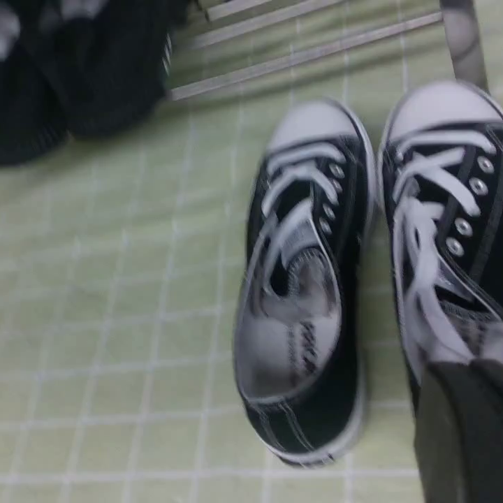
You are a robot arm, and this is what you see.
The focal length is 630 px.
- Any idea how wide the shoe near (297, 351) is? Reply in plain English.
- Best guess: 6.5cm.
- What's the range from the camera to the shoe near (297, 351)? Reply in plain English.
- 39.1cm, roughly.
